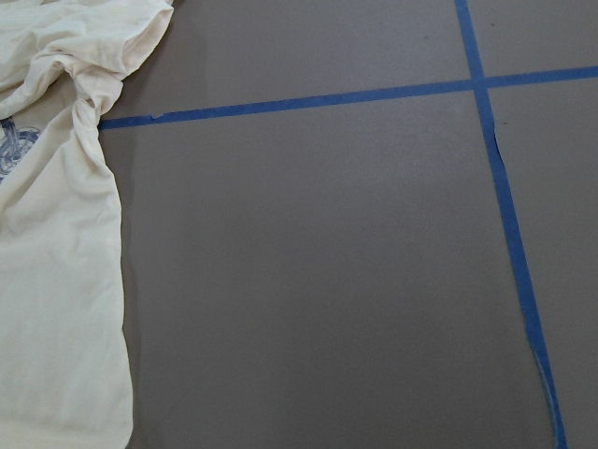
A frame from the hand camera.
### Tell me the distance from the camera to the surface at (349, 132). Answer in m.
0.333

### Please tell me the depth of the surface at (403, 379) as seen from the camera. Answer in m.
0.265

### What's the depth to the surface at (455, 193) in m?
0.304

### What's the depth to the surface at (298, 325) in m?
0.285

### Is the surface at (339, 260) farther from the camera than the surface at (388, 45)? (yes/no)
no

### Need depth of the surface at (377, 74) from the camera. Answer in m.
0.350

